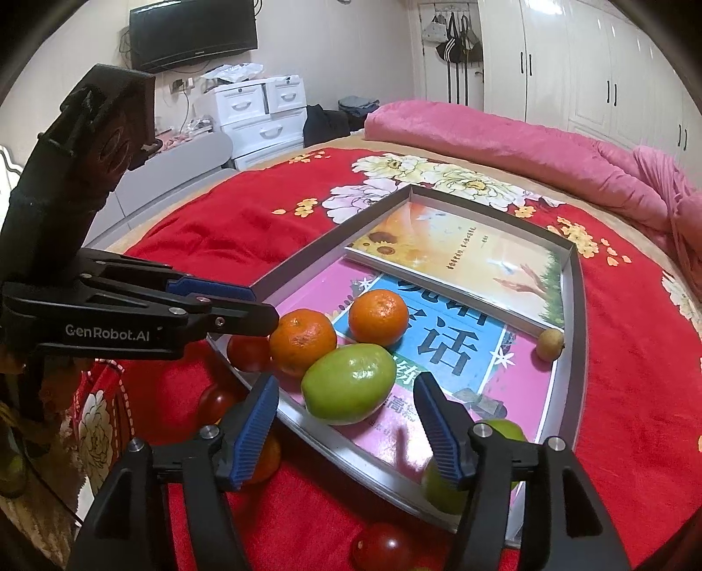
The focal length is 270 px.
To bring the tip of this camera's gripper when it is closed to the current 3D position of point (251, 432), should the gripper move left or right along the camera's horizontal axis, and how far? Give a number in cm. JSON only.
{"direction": "left", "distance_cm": 3.3}

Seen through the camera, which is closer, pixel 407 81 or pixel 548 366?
pixel 548 366

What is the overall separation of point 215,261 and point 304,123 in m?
1.468

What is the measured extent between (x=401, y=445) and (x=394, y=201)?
26.7cm

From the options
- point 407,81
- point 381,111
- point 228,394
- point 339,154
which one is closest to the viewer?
point 228,394

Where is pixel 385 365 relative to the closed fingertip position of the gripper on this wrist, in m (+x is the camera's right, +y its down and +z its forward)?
(0.018, -0.007, 0.003)

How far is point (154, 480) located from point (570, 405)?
20.0 cm

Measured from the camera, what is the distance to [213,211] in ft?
1.166

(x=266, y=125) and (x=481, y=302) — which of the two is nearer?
(x=481, y=302)

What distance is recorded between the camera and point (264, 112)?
111.6 cm

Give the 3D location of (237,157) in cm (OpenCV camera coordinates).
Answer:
(-56.4, -76.9, 113.9)

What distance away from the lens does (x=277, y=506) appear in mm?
112

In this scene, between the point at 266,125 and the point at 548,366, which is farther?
the point at 266,125

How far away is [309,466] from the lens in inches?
5.05

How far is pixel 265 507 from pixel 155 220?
57.9 cm

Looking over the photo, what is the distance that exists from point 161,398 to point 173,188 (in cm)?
116.6

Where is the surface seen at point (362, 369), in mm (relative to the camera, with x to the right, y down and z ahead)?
(7, 30, 129)

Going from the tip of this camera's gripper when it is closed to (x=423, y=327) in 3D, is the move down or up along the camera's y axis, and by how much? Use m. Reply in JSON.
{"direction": "up", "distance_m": 0.022}

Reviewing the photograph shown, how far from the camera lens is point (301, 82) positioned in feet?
3.711

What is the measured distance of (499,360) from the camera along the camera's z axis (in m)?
0.162

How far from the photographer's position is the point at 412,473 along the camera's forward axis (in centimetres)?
11.8

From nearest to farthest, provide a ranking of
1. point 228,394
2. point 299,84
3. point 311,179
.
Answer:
point 228,394 → point 311,179 → point 299,84

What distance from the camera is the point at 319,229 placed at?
28.8 centimetres

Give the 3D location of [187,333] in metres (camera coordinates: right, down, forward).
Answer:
(-0.061, 0.010, 0.089)

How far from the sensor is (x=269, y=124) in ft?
3.830

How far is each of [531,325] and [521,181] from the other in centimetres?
47.2

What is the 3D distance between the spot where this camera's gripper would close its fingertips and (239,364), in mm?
70
